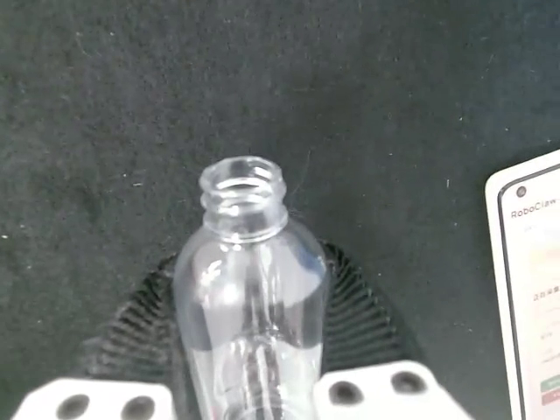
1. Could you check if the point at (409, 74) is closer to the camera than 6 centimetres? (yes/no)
no
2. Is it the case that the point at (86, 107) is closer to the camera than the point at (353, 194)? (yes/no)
yes
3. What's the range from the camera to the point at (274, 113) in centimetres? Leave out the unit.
15.5
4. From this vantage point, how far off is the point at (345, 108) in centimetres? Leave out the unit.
15.9
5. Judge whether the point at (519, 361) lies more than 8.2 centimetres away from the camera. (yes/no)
yes
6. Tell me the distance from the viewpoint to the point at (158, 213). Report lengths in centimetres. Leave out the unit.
15.9
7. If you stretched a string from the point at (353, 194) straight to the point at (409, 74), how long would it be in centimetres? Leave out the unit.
5.3
